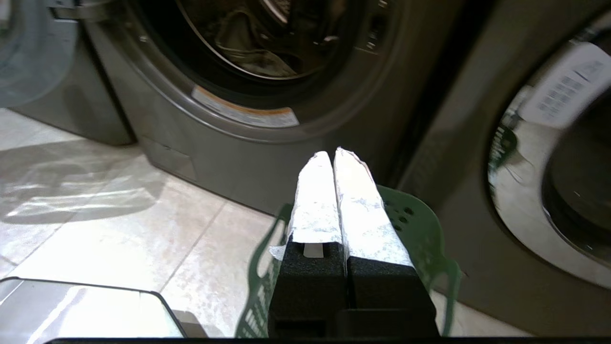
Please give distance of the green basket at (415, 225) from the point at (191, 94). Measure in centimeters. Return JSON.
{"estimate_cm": 55.2}
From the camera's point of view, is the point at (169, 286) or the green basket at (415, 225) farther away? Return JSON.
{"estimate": "point at (169, 286)"}
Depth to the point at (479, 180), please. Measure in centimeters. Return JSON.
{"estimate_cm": 50.9}
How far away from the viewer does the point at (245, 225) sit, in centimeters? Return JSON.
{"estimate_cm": 86.2}
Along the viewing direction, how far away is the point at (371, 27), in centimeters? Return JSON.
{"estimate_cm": 45.9}
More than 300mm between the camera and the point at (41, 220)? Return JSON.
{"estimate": true}
